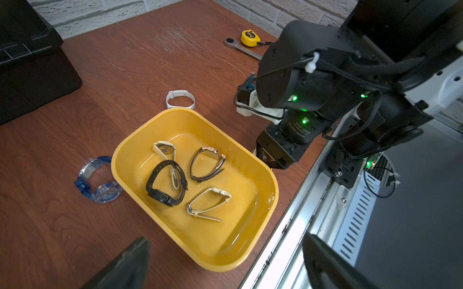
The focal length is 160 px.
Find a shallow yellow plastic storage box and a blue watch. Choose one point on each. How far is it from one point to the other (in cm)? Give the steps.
Shallow yellow plastic storage box: at (217, 244), depth ≈ 25.8 cm
Blue watch: at (108, 191), depth ≈ 25.4 cm
Offset in the image plane ≈ 18.9 cm
Depth offset = 25.8 - 25.4 = 0.4 cm
Distance = sqrt(offset in the image plane^2 + depth offset^2) = sqrt(18.9^2 + 0.4^2) = 18.9 cm
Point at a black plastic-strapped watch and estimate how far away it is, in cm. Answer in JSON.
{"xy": [160, 196], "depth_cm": 26.8}
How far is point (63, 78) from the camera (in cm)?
33.1
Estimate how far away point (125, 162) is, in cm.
26.1
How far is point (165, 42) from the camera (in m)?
0.505
